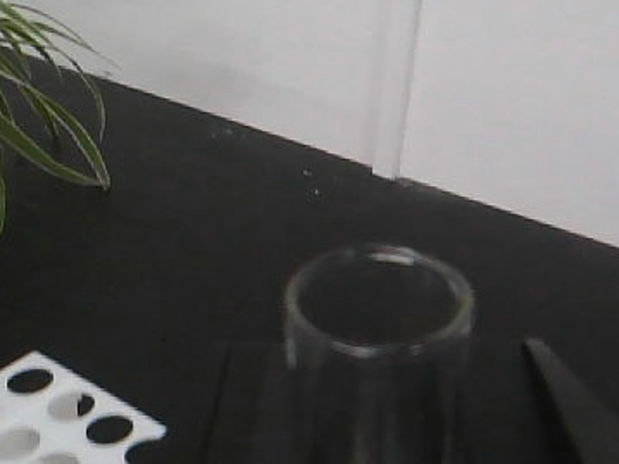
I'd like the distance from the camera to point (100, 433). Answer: around 45.9 cm
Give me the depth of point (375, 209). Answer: around 85.9 cm
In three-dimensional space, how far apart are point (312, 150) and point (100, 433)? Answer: around 55.3 cm
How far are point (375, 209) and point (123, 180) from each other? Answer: around 25.7 cm
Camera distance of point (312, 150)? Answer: around 96.4 cm
